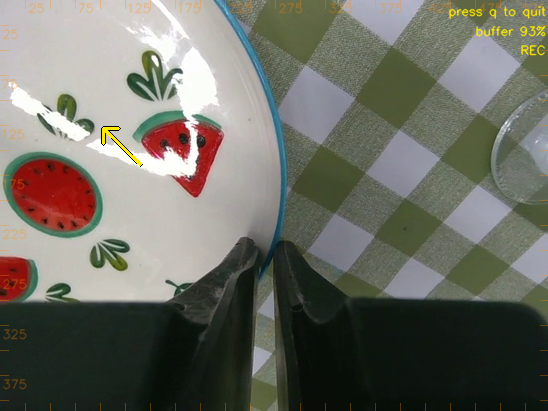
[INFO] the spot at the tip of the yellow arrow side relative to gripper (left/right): Left.
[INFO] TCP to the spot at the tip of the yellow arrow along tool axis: 2.5 centimetres.
